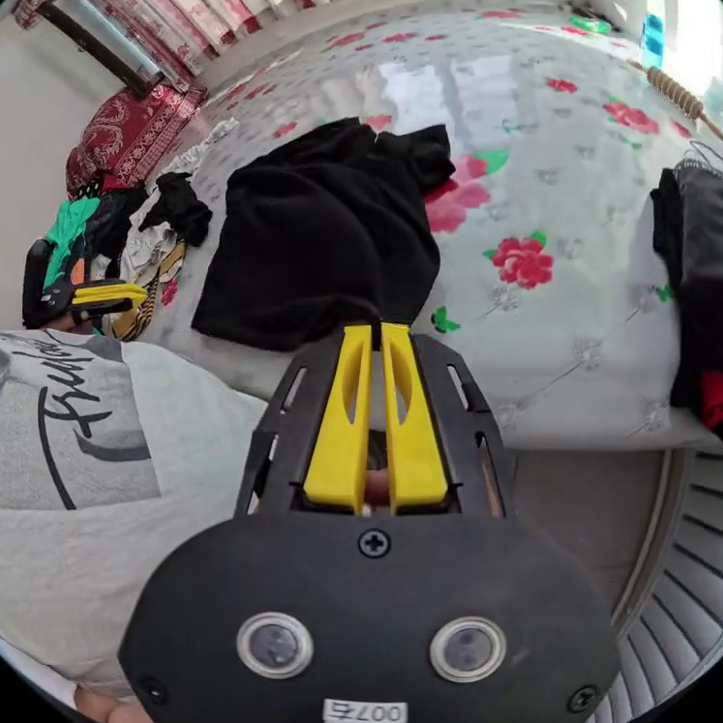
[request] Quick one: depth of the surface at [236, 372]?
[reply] Roughly 43.4cm.
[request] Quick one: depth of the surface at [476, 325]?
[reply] Maybe 31.0cm.
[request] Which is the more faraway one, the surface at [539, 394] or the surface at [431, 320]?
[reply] The surface at [431, 320] is further away.
